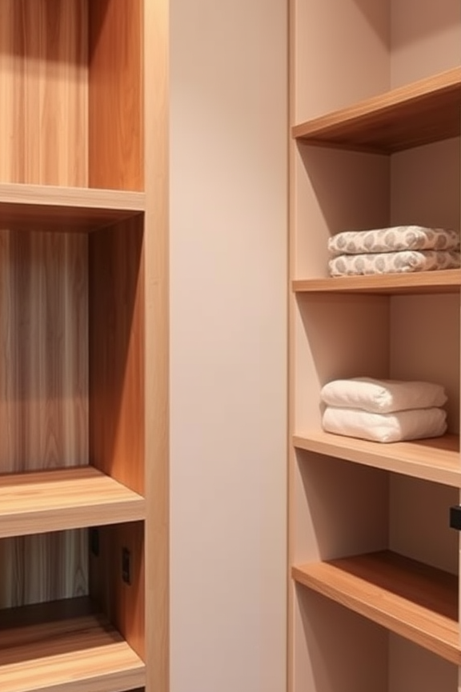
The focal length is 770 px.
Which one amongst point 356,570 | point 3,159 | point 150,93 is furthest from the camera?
point 356,570

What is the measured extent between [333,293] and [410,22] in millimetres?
720

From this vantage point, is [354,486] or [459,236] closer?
[459,236]

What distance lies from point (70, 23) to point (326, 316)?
3.01ft

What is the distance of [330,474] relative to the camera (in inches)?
79.9

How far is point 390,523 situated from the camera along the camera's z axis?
83.2 inches

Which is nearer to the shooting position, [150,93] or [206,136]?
[150,93]

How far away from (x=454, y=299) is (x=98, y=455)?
0.93m

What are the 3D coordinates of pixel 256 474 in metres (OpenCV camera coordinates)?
(0.07, 0.32, 1.94)

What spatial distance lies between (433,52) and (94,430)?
123cm

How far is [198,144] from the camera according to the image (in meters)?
1.84

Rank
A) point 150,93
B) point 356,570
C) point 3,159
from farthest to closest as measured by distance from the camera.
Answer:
point 356,570
point 3,159
point 150,93

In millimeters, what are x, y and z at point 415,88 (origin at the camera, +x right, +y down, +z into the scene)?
(366, -509, 1550)

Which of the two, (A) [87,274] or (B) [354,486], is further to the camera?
(B) [354,486]

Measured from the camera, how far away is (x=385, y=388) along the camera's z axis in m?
1.79

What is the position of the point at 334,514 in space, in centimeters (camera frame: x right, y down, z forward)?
(28, 44, 203)

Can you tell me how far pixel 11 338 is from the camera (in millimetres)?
1661

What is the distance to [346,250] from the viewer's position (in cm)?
186

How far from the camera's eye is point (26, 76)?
1.66 m

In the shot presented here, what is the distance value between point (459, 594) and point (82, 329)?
0.98 metres

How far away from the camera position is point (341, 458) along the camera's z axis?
6.22ft

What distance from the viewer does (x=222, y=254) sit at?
188 cm

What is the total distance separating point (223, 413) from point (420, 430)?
1.54ft
